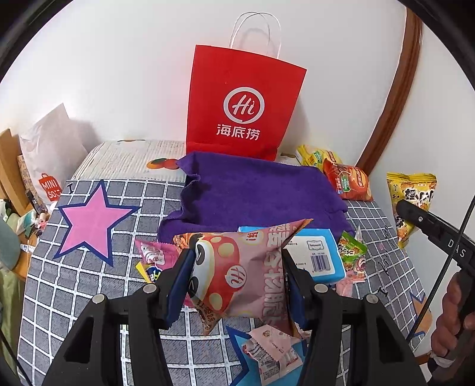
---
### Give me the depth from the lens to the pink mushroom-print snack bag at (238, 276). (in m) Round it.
roughly 0.09 m

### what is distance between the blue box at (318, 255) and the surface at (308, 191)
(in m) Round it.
roughly 0.23 m

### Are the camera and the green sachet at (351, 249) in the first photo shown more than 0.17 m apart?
yes

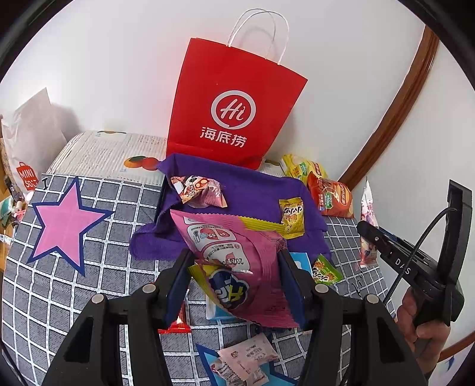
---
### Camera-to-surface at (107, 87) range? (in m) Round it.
roughly 0.31 m

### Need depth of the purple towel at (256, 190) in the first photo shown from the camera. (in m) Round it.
roughly 0.39 m

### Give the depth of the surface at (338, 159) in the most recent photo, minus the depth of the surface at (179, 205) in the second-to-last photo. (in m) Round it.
0.31 m

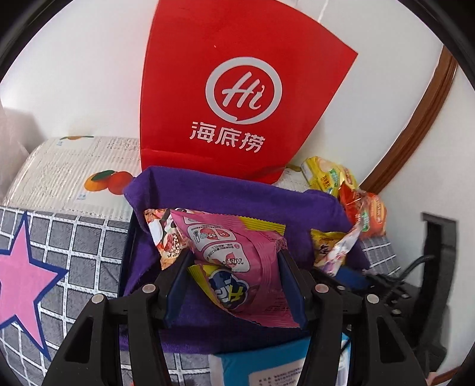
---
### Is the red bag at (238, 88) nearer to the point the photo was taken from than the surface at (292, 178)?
yes

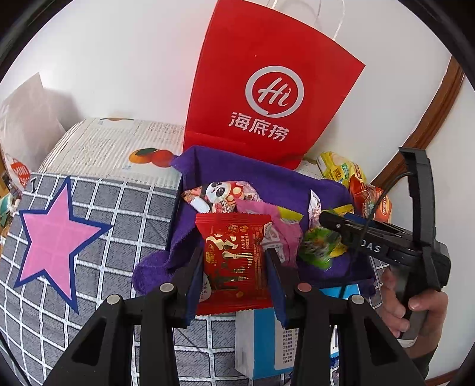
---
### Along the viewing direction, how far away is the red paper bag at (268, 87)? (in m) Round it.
roughly 0.22 m

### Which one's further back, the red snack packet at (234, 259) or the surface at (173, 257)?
the surface at (173, 257)

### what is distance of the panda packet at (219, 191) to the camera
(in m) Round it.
roughly 0.21 m

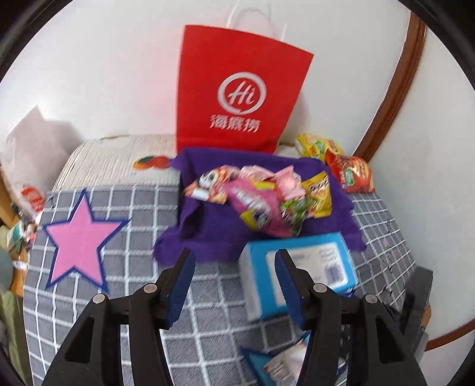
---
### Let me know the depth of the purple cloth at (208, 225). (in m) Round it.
roughly 0.27 m

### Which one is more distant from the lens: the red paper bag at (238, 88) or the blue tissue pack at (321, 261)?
the red paper bag

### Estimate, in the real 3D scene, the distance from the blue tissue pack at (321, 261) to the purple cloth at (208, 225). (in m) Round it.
roughly 0.17 m

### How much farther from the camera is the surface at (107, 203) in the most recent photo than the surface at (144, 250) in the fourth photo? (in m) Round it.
0.07 m

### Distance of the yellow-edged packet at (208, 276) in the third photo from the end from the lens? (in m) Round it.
roughly 0.10 m

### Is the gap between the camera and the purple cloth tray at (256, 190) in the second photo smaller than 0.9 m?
yes

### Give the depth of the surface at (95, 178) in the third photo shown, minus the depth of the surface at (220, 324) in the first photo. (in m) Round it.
0.03 m

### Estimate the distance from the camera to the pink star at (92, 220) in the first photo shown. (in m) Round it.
roughly 0.25 m

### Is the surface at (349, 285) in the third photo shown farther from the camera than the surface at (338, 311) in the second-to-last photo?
yes

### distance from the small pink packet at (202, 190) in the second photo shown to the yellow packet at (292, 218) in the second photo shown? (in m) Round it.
roughly 0.18 m

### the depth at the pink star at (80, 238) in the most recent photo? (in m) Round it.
roughly 0.20 m

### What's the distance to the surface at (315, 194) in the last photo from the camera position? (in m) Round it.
roughly 0.32 m

